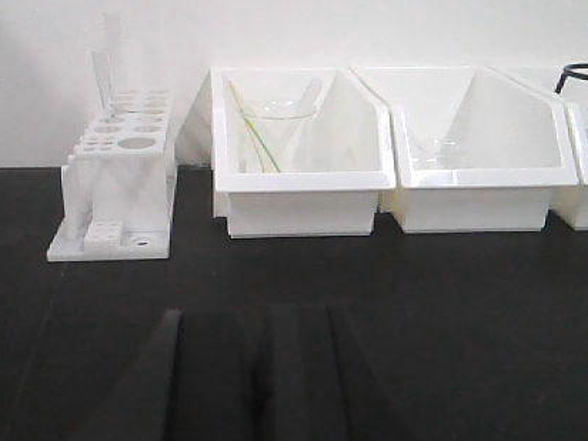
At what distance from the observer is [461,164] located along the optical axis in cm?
79.3

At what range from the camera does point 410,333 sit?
49.6 centimetres

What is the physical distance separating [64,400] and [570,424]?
0.954 feet

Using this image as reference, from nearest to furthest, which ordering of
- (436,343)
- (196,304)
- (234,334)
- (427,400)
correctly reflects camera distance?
1. (234,334)
2. (427,400)
3. (436,343)
4. (196,304)

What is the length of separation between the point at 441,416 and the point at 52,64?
551mm

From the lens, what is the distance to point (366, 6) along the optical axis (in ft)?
2.507

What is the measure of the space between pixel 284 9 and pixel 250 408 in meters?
0.709

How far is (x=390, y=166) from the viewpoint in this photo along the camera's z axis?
606 mm

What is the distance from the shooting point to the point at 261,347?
10.3 centimetres

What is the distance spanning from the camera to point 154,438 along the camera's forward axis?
0.260 feet

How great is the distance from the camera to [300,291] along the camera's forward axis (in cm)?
54.3

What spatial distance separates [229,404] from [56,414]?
34.9 centimetres

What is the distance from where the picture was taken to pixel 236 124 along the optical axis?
62.9 centimetres

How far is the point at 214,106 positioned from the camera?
61.8 cm

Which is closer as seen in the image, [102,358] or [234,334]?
[234,334]

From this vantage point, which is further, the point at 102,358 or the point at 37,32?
the point at 37,32

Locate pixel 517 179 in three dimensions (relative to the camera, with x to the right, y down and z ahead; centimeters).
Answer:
(19.0, -3.6, 61.4)

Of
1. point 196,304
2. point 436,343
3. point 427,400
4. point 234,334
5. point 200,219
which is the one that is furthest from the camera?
point 200,219

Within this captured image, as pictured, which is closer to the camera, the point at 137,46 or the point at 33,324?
the point at 33,324

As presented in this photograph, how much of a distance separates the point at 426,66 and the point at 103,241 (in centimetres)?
42.6

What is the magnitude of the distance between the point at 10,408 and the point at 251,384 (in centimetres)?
36.0

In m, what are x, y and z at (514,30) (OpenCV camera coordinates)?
(0.246, -0.213, 0.799)

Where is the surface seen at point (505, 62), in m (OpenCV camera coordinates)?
(0.240, -0.181, 0.813)
